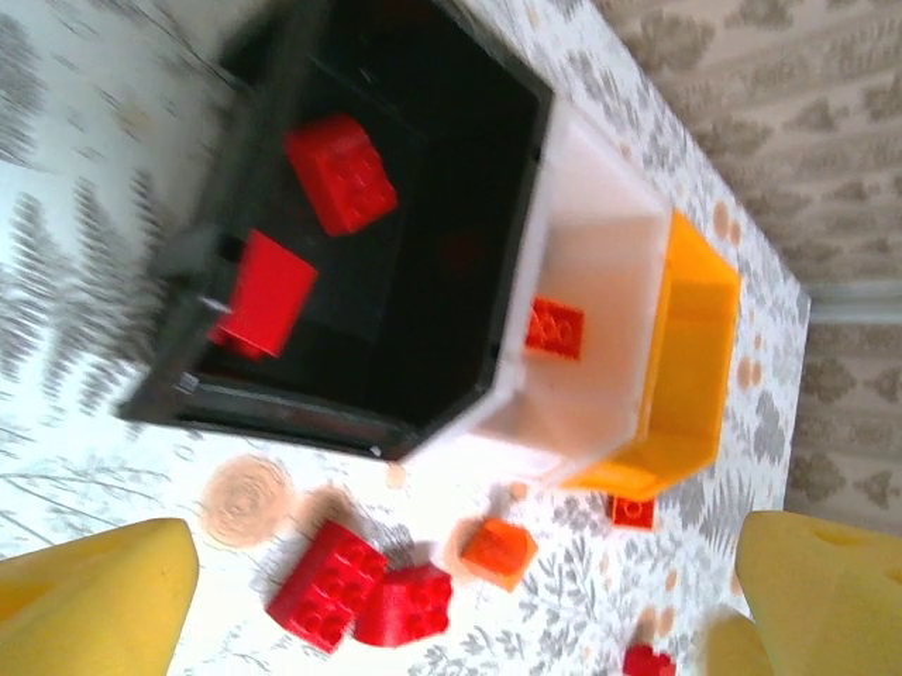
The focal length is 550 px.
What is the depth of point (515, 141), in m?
0.246
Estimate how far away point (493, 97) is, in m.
0.249
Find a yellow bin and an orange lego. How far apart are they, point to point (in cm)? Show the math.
Yellow bin: pixel (674, 444), depth: about 40.1 cm
Orange lego: pixel (499, 552), depth: about 32.3 cm
Offset in the image plane: about 14.3 cm
Depth offset = 40.1 - 32.3 = 7.8 cm
Distance = sqrt(offset in the image plane^2 + depth offset^2) = sqrt(14.3^2 + 7.8^2) = 16.3 cm
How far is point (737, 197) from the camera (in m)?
0.623
